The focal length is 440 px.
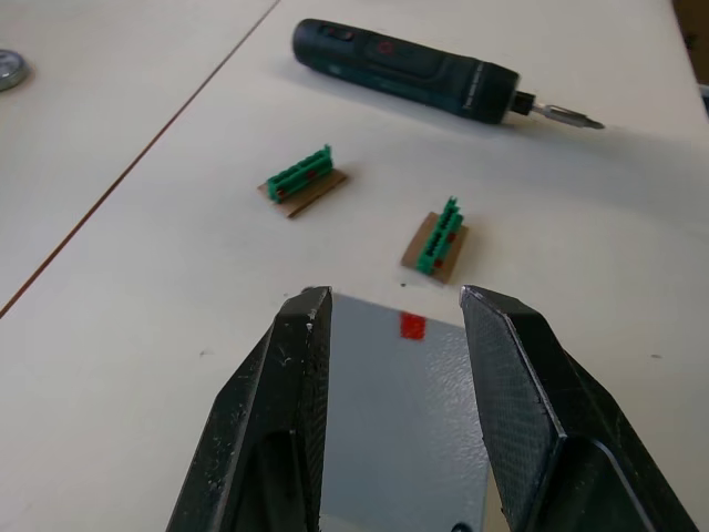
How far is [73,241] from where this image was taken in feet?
0.785

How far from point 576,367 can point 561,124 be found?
1.057ft

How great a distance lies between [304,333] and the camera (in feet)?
0.239

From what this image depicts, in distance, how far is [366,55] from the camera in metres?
0.316

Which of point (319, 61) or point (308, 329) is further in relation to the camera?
point (319, 61)

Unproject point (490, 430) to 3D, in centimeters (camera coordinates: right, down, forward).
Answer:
(2.6, 3.1, 8.2)

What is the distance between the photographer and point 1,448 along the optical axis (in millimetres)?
175

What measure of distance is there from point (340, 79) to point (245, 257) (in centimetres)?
18.1

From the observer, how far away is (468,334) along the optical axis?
0.322 ft

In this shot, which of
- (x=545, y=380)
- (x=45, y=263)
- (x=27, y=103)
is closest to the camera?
(x=545, y=380)

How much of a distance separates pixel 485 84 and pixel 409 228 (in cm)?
12.5

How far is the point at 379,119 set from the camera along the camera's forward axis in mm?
322

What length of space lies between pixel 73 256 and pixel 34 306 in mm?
33

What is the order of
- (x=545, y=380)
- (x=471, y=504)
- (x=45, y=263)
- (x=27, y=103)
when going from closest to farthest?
(x=545, y=380)
(x=471, y=504)
(x=45, y=263)
(x=27, y=103)

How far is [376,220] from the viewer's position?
0.264 metres

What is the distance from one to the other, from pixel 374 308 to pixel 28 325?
0.566 ft

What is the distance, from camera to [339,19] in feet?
1.320

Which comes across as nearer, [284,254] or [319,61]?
[284,254]

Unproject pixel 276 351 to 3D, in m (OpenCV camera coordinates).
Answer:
(-0.012, 0.014, 0.070)

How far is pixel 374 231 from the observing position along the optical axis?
0.258 metres

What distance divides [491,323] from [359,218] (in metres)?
0.188

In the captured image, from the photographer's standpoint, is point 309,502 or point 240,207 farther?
point 240,207

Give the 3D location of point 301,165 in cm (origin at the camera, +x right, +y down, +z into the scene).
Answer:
(-3.2, -6.1, 26.4)
